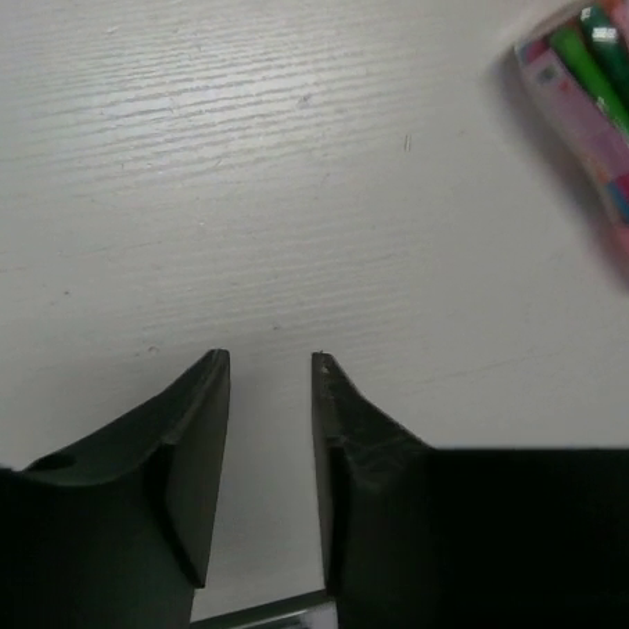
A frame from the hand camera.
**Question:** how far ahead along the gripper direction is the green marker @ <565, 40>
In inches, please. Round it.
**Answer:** ~5 inches.

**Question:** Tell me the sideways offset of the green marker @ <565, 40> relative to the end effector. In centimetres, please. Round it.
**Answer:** Right 11 centimetres.

